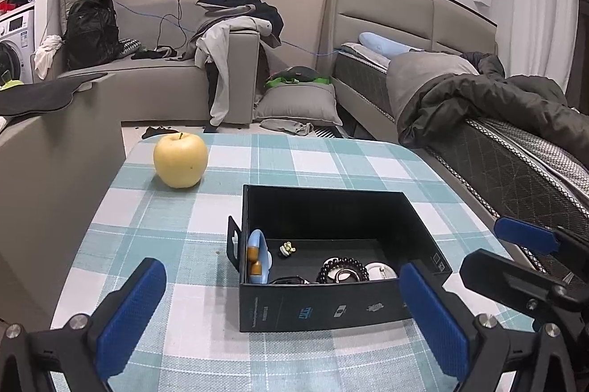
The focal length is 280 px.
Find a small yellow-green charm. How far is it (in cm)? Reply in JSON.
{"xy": [288, 249], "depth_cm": 28.3}
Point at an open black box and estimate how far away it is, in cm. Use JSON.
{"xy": [317, 311], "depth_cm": 19.3}
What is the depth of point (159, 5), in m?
1.352
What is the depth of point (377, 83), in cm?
120.1
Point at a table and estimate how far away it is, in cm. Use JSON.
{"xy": [237, 382], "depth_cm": 16.9}
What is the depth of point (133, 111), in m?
1.258
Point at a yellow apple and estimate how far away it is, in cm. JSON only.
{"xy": [180, 160], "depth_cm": 32.5}
